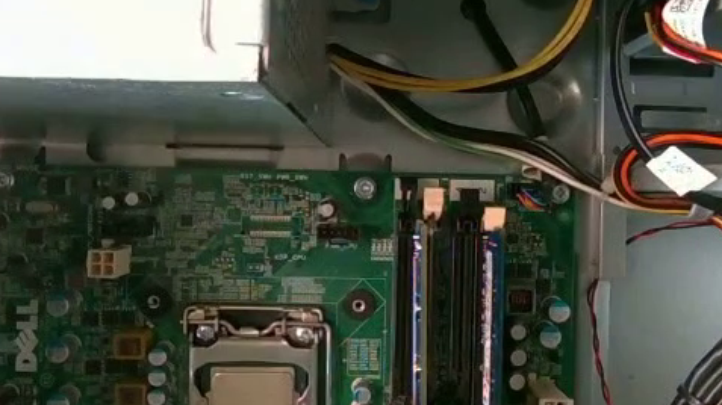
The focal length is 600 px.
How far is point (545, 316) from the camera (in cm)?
21.9
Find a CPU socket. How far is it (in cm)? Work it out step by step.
Position in the image: (259, 357)
Endpoints: (189, 395), (327, 395)
Size in the image = 327 - 189 = 138 px
Real size: about 5.0 cm
Distance = focal length * real size / size in the image = 600 * 5.0 / 138 = 21.7 cm
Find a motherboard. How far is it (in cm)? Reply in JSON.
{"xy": [129, 339], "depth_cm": 21.5}
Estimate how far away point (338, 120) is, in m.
0.230
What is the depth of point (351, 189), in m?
0.222
